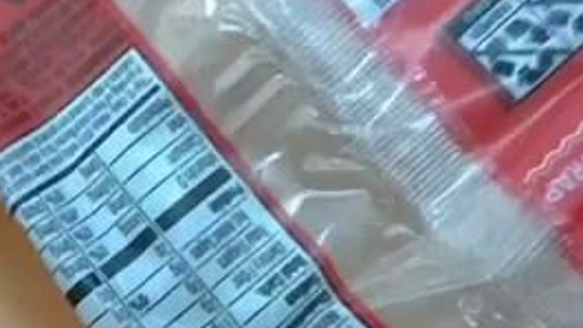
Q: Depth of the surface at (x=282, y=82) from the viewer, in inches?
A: 4.8
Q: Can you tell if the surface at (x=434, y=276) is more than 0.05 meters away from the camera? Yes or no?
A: Yes.
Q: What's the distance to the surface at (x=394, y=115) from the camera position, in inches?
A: 4.7
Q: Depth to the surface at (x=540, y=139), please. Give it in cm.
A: 11.8
